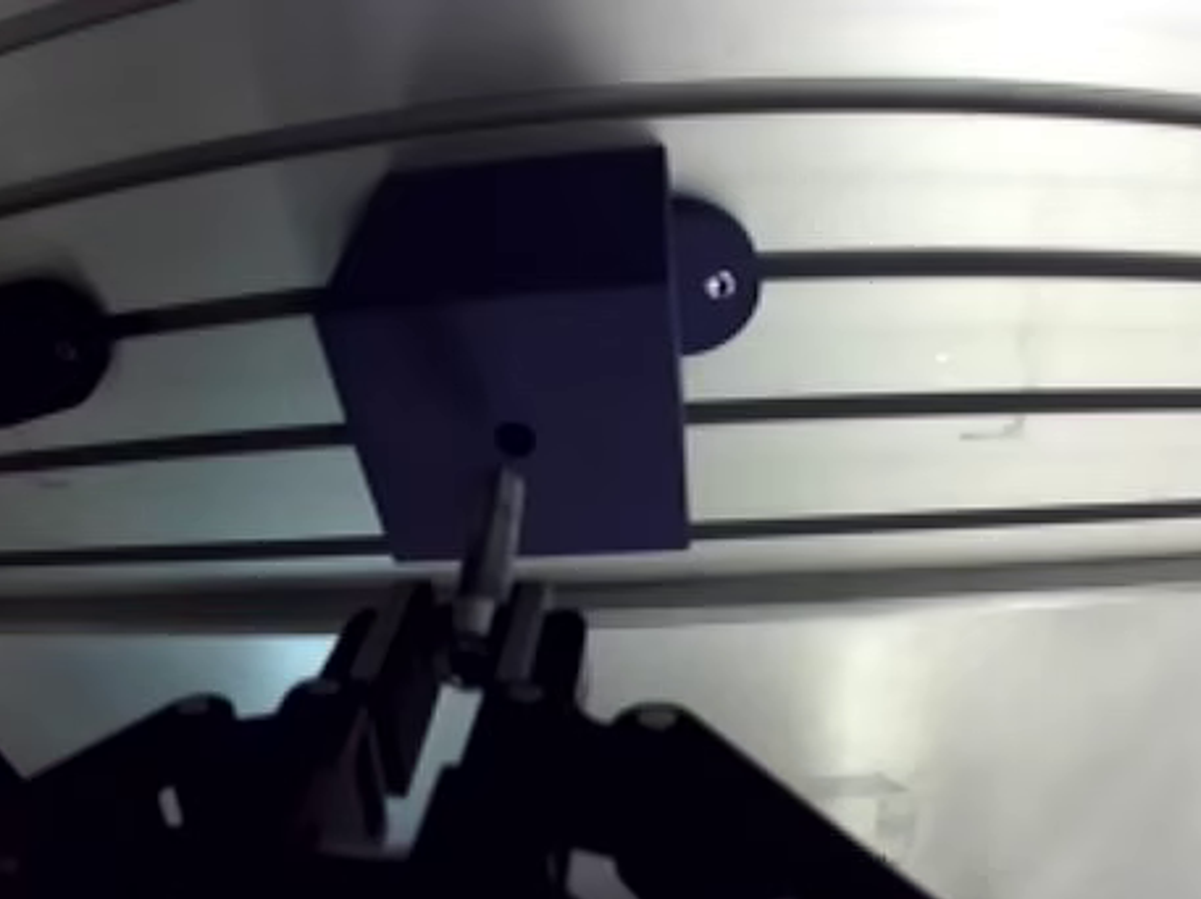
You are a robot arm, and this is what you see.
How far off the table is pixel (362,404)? It's 7.1 cm up.
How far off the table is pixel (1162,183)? It's 0.0 cm up.
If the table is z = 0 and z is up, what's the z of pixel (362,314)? It's 7.0 cm up.
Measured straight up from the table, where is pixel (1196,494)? Its height is 0.0 cm.
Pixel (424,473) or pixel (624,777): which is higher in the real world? It's pixel (624,777).
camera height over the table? The camera is at 24.1 cm.
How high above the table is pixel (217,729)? Its height is 17.3 cm.
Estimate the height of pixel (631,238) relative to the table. Its height is 5.0 cm.
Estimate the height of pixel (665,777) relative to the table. It's 17.9 cm up.
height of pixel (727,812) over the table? Its height is 18.5 cm.
